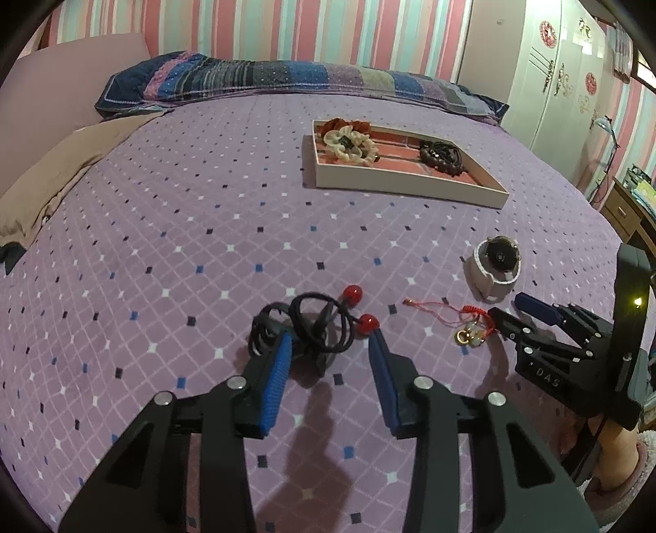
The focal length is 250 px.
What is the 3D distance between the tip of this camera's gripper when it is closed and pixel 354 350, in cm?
5.0

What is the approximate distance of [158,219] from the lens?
0.245m

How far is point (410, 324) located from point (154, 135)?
28.21 inches

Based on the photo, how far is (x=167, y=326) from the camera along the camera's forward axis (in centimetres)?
16.0

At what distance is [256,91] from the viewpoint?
82.0 cm

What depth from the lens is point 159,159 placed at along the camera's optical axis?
14.47 inches

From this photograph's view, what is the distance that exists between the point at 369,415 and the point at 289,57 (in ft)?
5.926

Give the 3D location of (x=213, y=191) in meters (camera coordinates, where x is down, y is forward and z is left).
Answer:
(-0.100, 0.291, 0.148)

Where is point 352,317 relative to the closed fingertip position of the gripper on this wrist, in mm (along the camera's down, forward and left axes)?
(0, 46, -18)

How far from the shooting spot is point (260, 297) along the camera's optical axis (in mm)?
192

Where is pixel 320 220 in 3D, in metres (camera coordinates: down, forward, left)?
(-0.051, 0.266, 0.008)

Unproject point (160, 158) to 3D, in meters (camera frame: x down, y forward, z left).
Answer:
(-0.213, 0.373, 0.321)

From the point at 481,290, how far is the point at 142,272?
0.327 m

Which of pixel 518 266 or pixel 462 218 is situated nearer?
pixel 518 266

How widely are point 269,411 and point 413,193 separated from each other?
13.13 inches

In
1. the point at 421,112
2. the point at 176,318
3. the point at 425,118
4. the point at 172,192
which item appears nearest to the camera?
the point at 176,318

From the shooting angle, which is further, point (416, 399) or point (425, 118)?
point (425, 118)

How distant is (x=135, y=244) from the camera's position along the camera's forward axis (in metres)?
0.212

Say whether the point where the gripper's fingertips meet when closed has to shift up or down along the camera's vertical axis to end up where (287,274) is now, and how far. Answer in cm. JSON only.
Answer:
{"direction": "up", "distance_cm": 3.0}

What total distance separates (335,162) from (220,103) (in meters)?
0.681

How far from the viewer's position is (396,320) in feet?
0.628

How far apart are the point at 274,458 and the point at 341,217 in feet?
0.776

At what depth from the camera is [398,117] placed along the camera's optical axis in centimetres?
68.8

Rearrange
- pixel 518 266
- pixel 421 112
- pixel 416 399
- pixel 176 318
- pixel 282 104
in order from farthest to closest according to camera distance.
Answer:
pixel 421 112 → pixel 282 104 → pixel 518 266 → pixel 176 318 → pixel 416 399

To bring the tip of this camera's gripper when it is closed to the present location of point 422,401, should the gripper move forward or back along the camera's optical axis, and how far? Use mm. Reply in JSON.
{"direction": "back", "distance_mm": 65}

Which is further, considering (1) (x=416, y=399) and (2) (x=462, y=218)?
(2) (x=462, y=218)

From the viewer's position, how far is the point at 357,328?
18.0 centimetres
